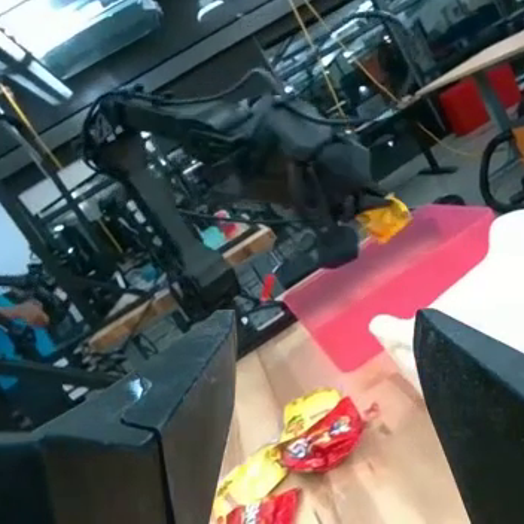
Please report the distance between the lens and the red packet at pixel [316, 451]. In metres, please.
0.411 m.
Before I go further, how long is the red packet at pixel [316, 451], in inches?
2.9 in.
